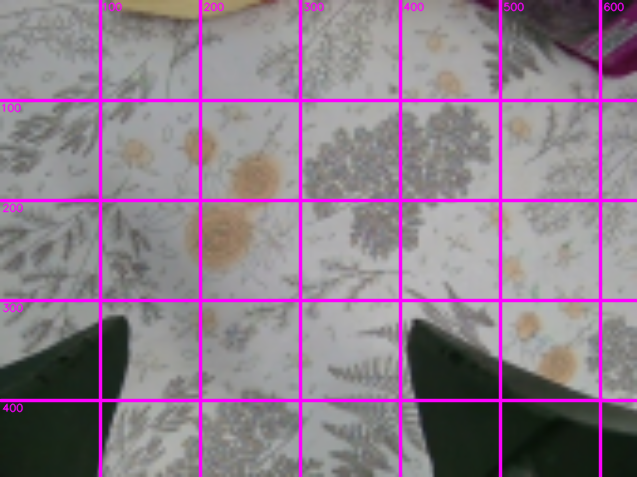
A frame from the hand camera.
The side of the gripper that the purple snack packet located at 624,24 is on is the right.
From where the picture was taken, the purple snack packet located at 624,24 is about 27 cm away.
